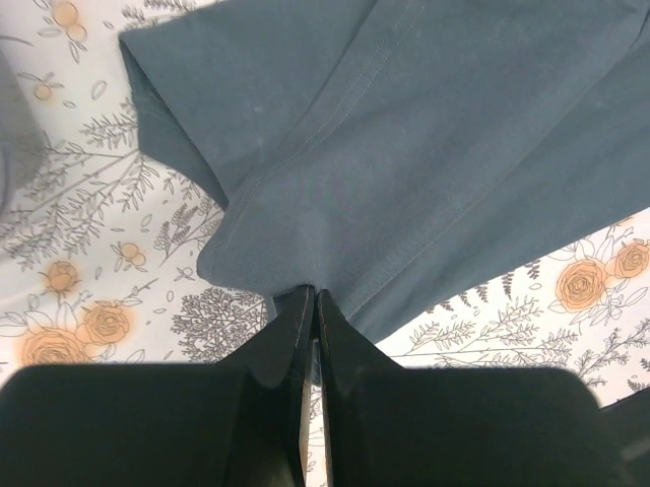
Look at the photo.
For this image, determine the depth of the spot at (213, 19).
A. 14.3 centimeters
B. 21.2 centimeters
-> B
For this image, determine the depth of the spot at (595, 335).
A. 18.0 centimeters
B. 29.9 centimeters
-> B
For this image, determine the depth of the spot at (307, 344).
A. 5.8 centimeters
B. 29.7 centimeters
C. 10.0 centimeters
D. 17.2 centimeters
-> C
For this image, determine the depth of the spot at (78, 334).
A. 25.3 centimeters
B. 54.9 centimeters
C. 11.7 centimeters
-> A
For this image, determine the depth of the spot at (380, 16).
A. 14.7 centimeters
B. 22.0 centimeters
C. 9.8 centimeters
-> B
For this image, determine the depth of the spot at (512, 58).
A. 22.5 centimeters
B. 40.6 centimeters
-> A
